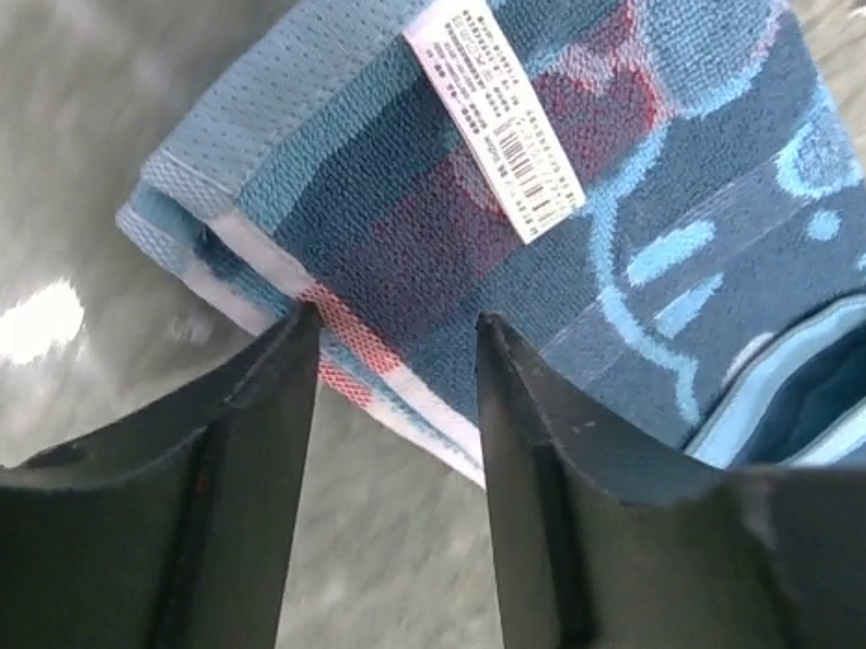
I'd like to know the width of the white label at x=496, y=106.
roughly 1.7 centimeters
